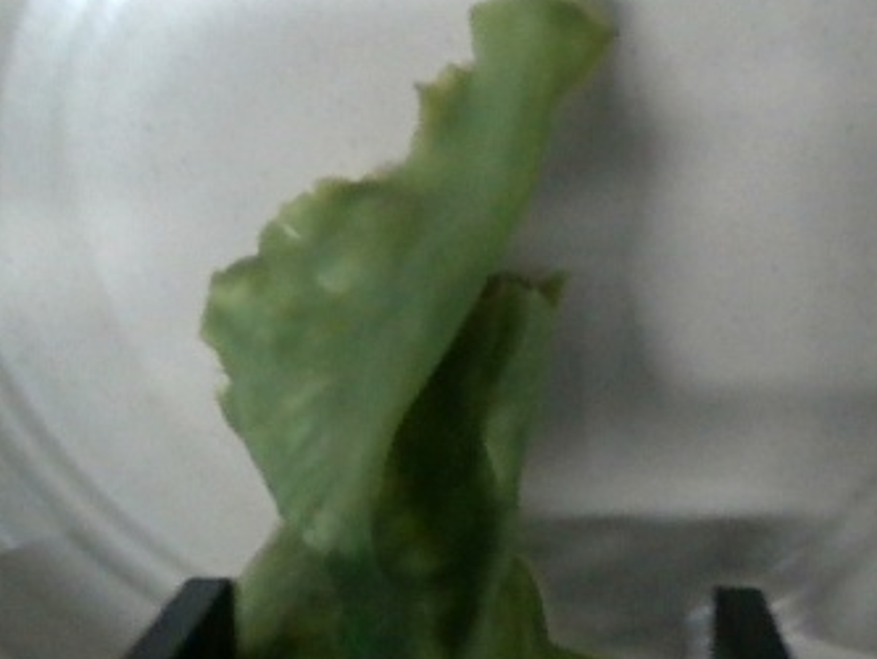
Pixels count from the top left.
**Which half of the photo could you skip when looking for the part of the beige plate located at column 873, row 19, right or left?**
left

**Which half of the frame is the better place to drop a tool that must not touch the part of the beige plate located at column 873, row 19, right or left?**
left

